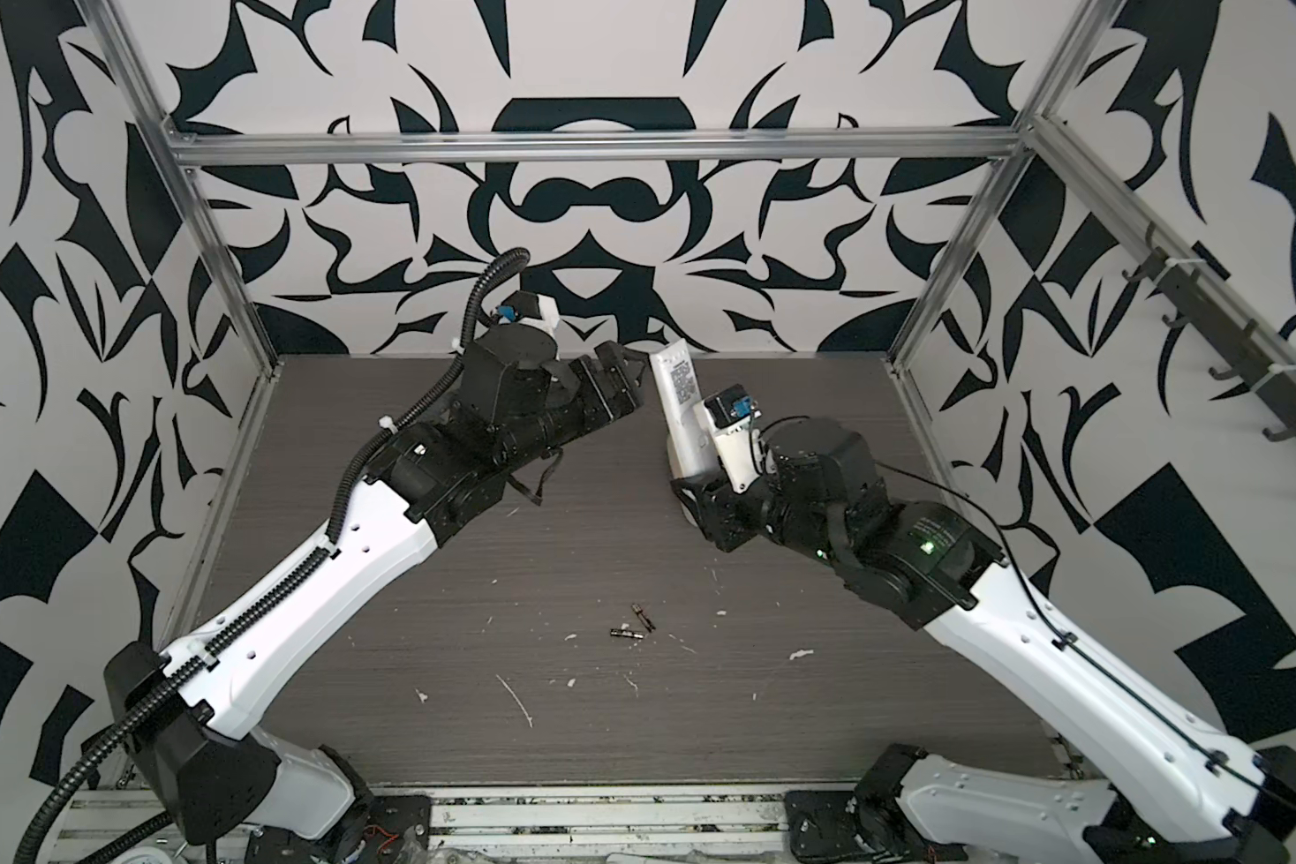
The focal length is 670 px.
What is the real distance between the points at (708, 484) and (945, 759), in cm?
35.5
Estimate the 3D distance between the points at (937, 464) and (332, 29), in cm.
112.3
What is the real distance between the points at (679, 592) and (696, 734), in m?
0.187
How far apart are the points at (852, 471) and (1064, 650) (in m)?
0.168
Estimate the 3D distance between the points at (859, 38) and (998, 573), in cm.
72.3
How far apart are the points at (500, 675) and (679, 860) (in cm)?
29.2
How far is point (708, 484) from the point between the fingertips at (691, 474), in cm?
9.1
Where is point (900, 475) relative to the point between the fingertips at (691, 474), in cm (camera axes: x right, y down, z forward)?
16.2, -0.8, -11.8
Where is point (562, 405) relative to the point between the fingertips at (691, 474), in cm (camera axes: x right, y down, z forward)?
-13.9, -7.0, -12.9
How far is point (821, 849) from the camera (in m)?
0.733
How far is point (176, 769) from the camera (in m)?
0.384
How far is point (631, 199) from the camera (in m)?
1.040
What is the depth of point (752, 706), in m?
0.845
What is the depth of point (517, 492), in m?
0.571
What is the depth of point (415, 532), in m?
0.463
